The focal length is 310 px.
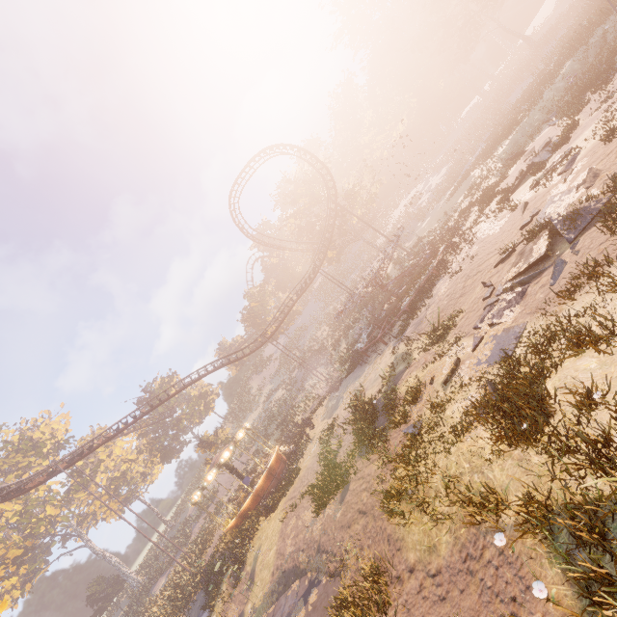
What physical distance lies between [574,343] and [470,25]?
68.5 metres

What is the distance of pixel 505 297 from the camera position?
36.9 feet

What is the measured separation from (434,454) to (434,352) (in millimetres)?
6412

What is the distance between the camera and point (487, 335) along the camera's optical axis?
11000 mm

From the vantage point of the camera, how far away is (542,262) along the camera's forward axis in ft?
35.4

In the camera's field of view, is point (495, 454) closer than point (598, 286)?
Yes

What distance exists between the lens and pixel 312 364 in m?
49.1

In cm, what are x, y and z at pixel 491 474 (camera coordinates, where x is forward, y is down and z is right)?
(605, 326, 358)

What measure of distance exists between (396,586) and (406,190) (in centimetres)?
7516

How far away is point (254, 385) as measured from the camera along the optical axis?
2958 inches

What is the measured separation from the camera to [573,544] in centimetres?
416

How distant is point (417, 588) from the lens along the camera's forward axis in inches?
259

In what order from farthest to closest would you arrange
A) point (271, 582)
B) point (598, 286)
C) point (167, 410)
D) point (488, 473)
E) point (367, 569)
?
point (167, 410) → point (271, 582) → point (367, 569) → point (598, 286) → point (488, 473)

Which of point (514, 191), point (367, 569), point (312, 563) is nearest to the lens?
point (367, 569)

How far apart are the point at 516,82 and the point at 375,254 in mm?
34820

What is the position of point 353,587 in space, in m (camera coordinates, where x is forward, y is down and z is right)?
(8.47, 7.66, 1.23)

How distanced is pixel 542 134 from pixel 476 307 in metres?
18.0

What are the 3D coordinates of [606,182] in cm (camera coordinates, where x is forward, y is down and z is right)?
(1041, -424, 1006)

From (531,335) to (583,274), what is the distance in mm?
2036

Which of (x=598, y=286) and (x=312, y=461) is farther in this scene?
(x=312, y=461)

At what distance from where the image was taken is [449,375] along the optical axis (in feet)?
35.9

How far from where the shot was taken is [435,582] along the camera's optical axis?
6281mm

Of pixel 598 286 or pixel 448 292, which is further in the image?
pixel 448 292
